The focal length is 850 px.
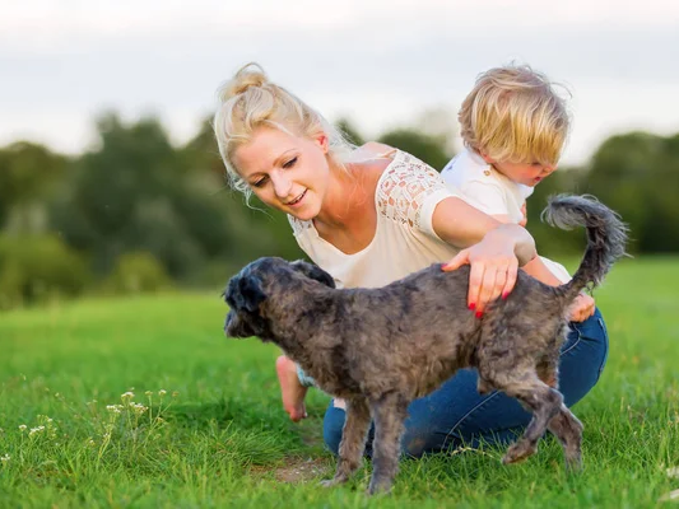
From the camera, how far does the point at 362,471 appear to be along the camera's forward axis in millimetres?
4464

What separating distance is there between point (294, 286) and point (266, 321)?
0.23 meters

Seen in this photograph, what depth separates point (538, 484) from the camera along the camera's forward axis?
399 cm

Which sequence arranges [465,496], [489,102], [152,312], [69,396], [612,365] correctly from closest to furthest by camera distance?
[465,496] → [489,102] → [69,396] → [612,365] → [152,312]

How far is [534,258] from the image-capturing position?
4.57m

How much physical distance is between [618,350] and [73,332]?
7861 millimetres

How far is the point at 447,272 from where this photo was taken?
13.4ft

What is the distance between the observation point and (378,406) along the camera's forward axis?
392cm

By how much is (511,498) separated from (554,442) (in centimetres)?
105

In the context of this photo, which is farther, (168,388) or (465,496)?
(168,388)

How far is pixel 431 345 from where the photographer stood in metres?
3.97

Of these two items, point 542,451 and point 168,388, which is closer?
point 542,451

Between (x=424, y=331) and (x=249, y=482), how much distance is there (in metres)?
1.16

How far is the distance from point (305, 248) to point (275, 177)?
83 centimetres

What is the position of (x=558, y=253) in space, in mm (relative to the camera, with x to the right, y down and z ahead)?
(12565, -37, 48486)

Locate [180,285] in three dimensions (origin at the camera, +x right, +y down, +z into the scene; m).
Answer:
(-7.21, 1.41, 38.49)

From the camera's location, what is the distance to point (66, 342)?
11.3 metres

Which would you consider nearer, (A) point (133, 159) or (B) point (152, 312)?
(B) point (152, 312)

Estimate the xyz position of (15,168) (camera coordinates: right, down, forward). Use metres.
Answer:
(-20.52, -5.45, 54.02)

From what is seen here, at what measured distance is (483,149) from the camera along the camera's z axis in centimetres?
495

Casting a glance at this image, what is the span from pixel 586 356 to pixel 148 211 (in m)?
38.7

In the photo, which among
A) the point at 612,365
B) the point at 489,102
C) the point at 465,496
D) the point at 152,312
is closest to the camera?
the point at 465,496

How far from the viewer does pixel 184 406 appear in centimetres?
556
